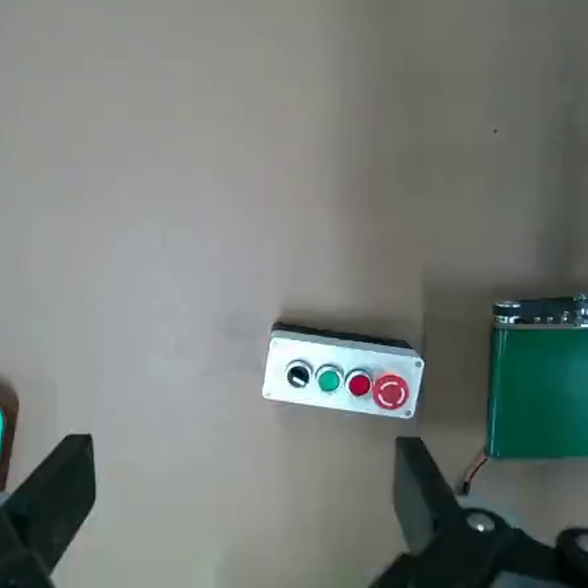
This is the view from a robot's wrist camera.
1. The round red button at (392, 390) within 60 cm of the fingers' ends? (Y/N)
Y
2. The control box at (327, 369) within 30 cm of the fingers' ends? (Y/N)
N
